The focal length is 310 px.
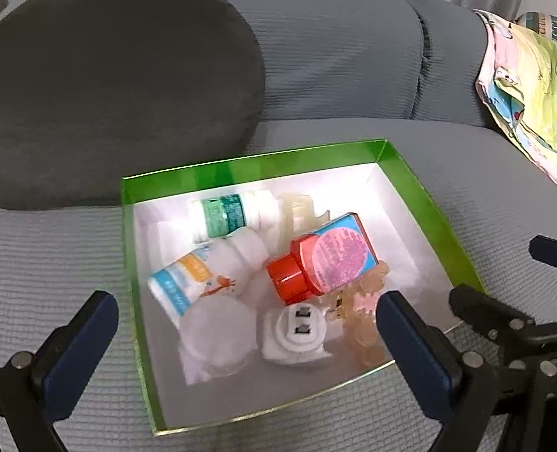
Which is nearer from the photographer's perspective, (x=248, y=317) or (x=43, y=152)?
(x=248, y=317)

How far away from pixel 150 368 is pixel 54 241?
0.174 m

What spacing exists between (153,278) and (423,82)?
1.670 feet

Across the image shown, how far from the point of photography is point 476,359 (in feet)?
0.222

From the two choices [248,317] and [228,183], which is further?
[228,183]

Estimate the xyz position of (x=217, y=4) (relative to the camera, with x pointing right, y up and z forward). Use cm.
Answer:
(-5.6, 21.7, 24.4)

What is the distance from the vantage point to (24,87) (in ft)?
0.636

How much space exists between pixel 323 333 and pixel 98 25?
33.5 cm

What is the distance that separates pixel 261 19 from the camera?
0.336m

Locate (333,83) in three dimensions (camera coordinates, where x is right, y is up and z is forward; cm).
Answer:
(8.4, 20.7, 41.7)

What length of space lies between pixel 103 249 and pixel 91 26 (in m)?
0.221

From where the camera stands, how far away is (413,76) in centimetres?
44.3

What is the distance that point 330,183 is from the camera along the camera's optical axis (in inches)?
12.23

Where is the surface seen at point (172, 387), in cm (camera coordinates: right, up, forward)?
(-7.4, -12.0, 19.5)

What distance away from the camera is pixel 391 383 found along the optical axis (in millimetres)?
221

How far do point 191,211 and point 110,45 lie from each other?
17.7cm

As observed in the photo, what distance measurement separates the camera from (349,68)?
1.334 ft

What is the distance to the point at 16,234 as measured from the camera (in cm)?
23.4

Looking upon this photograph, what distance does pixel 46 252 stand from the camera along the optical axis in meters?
0.233

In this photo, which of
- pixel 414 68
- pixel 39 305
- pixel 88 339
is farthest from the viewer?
pixel 414 68

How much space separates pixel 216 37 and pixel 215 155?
0.111 m

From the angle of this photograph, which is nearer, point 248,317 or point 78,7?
point 248,317

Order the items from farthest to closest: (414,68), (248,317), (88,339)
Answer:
(414,68)
(248,317)
(88,339)
